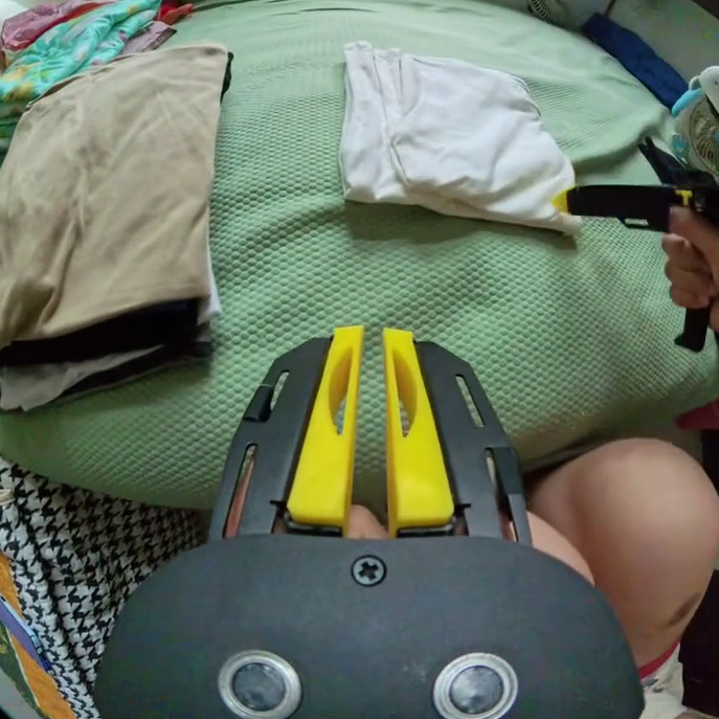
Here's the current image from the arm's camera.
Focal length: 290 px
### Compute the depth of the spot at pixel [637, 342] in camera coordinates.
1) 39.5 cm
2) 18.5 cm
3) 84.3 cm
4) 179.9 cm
2) 18.5 cm

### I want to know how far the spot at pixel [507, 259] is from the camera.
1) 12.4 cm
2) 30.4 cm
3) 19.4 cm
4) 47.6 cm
3) 19.4 cm

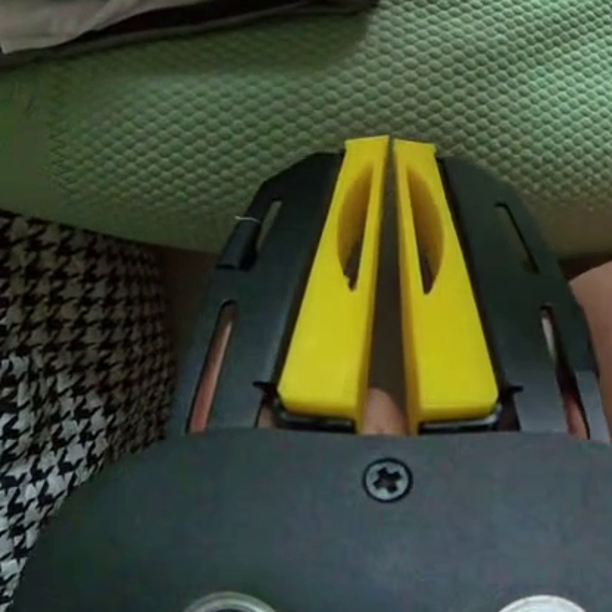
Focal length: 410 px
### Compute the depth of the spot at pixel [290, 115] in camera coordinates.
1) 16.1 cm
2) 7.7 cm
1) 16.1 cm

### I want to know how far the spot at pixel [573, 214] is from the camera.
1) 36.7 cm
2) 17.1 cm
2) 17.1 cm

